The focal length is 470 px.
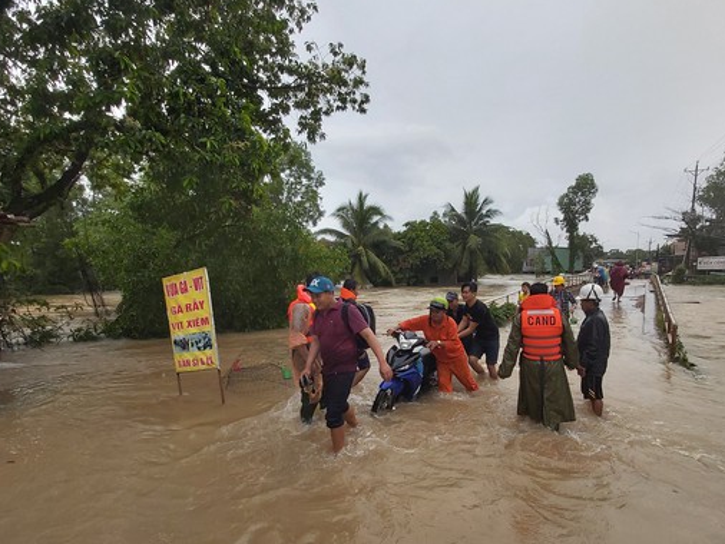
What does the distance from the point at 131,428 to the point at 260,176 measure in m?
5.74

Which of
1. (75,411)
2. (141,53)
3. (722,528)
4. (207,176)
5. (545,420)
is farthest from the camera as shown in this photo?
(207,176)

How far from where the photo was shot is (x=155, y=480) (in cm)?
431

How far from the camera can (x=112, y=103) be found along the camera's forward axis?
310 inches

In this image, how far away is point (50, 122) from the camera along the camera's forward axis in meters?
9.42

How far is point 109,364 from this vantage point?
10.5m

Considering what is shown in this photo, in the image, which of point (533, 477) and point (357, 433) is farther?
point (357, 433)

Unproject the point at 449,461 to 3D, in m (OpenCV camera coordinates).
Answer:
(0.86, 1.87, 4.41)

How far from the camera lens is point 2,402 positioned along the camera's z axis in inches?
284

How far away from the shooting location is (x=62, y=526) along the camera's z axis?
3.53 m

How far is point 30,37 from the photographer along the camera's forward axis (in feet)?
28.7

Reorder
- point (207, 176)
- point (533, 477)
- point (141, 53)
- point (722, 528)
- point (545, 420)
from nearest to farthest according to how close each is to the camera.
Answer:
point (722, 528) → point (533, 477) → point (545, 420) → point (141, 53) → point (207, 176)

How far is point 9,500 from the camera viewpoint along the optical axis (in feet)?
13.1

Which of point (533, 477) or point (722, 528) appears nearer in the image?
point (722, 528)

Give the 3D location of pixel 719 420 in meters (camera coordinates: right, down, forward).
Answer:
(4.51, 1.87, 5.38)

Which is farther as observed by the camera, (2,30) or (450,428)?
(2,30)

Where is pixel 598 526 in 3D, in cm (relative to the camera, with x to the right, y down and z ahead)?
(170, 183, 309)

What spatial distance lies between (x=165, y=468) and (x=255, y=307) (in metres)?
10.7

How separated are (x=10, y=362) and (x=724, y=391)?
14053 mm

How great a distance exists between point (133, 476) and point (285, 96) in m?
8.96

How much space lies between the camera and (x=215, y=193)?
45.3ft

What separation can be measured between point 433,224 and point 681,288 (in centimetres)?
1955

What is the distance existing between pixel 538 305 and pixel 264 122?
8231 millimetres
